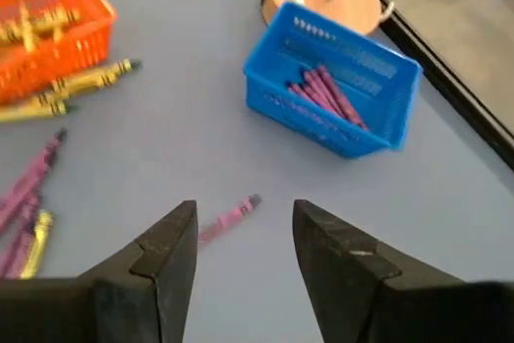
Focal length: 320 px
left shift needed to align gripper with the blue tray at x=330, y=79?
no

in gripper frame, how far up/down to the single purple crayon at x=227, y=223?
down: 0.09 m

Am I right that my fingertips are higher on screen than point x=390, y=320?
yes

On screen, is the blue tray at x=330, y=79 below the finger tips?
no

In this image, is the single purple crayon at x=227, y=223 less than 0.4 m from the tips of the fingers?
yes

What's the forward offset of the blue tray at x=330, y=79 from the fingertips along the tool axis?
about 0.26 m

